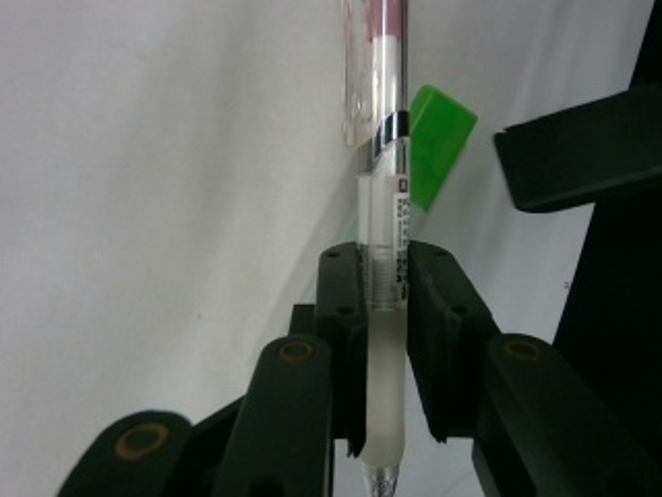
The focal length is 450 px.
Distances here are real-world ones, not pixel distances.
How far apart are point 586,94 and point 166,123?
16.7 centimetres

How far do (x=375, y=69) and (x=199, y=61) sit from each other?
99 millimetres

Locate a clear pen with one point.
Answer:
(383, 156)

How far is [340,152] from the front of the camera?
16.8cm

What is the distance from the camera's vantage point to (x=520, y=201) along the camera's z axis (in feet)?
0.373

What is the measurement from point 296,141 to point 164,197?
51 mm

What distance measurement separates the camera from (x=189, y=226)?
0.162 metres

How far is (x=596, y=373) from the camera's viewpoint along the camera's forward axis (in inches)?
7.57

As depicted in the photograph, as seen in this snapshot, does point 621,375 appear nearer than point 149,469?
No

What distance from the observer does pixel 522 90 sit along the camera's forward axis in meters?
0.178

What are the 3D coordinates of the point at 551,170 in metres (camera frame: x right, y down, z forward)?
(0.056, -0.020, 0.112)

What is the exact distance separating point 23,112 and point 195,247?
7.1 cm

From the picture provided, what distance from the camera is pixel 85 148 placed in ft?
0.509

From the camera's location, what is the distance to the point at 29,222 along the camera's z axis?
0.154 m

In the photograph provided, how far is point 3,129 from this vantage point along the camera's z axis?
151 mm

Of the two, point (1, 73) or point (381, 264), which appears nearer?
point (381, 264)

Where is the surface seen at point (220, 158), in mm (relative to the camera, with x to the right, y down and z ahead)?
(-39, -32, 162)

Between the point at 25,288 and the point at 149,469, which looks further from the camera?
the point at 25,288
